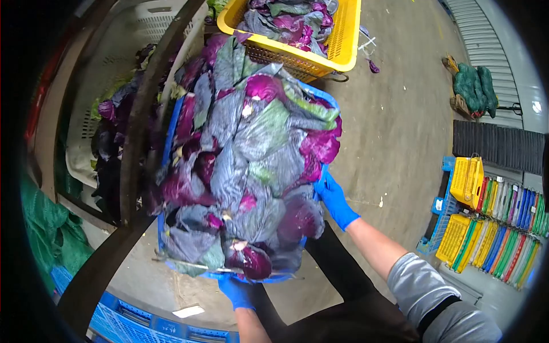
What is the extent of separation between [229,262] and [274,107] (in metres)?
0.418

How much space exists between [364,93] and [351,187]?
0.545 meters

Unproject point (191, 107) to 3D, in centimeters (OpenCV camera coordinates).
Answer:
(-22.8, -15.4, 34.3)

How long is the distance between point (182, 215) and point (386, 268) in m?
0.424

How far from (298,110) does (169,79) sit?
1.102ft

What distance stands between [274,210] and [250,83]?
29.4 centimetres

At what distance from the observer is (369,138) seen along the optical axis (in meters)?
0.938

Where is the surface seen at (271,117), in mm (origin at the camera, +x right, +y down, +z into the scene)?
(-42, -128, 391)

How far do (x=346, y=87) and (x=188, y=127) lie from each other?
2.565ft

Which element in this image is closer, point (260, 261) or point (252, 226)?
point (252, 226)

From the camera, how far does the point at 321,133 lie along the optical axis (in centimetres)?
48.9

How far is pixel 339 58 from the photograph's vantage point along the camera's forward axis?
517mm

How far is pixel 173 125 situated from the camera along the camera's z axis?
340 mm

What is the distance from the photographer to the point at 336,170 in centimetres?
87.3

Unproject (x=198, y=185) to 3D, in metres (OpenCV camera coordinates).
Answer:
(-0.182, 0.025, 0.321)

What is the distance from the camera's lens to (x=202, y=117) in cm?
31.6

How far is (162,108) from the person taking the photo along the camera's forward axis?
1.032ft

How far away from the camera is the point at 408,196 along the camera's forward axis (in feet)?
4.040

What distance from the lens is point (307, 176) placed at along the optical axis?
1.618ft
